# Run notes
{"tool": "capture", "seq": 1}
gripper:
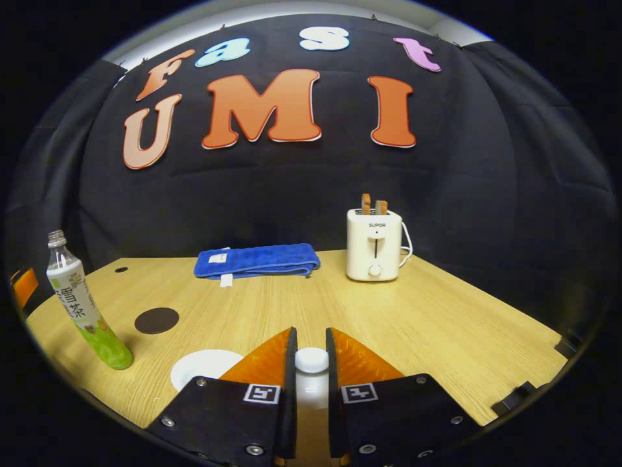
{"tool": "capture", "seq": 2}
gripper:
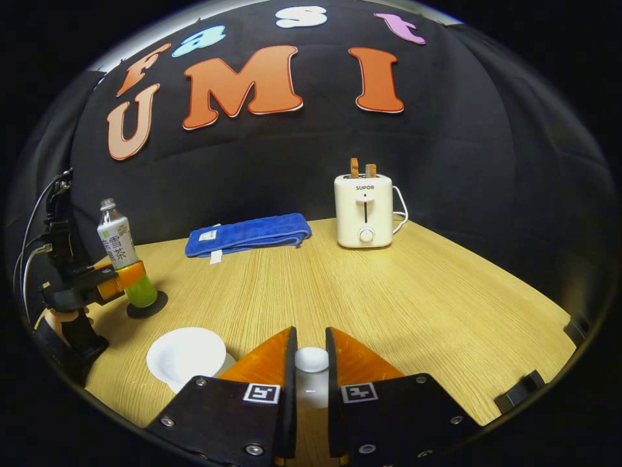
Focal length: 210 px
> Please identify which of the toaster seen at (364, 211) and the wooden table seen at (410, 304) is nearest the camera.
The wooden table.
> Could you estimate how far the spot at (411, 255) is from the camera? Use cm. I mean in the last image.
39.0 centimetres.
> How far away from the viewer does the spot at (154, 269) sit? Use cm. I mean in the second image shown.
43.8 centimetres.
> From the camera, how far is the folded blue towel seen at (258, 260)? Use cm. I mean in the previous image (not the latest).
59.5 centimetres.
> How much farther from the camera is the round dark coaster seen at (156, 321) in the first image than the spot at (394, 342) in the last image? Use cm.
9.0 centimetres.
